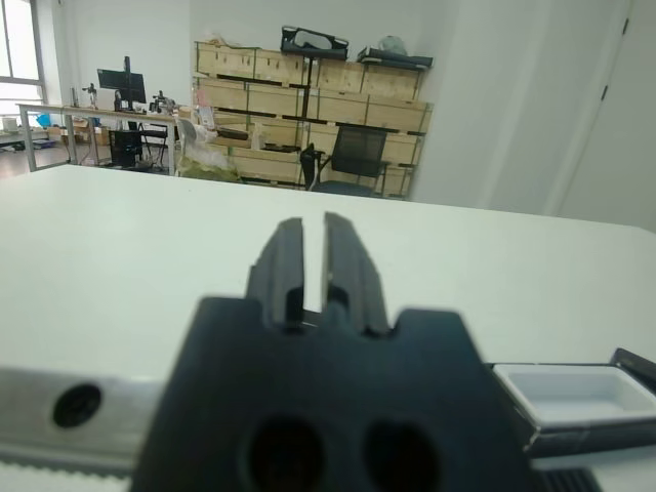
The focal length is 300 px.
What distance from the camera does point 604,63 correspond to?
2051 mm

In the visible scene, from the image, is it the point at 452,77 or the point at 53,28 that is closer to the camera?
the point at 452,77

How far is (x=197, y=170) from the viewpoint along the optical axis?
85.94 inches

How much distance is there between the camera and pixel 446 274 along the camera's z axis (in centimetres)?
36.1

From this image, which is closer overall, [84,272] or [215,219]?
[84,272]

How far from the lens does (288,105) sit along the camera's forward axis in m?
2.481

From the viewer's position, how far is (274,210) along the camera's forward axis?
1.683 feet

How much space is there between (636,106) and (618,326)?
251.0 centimetres

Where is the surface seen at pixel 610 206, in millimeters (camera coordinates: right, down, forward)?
(1939, -263, 1908)

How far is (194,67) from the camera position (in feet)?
7.791

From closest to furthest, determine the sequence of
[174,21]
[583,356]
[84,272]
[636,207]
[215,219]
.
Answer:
[583,356] < [84,272] < [215,219] < [636,207] < [174,21]

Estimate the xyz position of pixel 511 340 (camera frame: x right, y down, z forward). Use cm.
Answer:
(16.8, 7.8, 25.1)

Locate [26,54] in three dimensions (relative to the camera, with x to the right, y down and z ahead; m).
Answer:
(-3.113, -2.114, 3.179)

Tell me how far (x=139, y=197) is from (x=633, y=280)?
2.459 feet

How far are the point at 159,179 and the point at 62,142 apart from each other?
3.925 meters

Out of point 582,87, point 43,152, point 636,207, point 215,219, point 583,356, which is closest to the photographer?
point 583,356

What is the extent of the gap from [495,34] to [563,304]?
2663 millimetres

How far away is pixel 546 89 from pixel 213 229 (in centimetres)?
281.0

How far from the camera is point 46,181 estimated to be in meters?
0.517

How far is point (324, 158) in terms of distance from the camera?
8.136 ft

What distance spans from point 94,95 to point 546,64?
360.2 centimetres

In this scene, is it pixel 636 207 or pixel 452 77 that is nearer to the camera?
pixel 636 207

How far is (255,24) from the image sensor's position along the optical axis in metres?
2.470
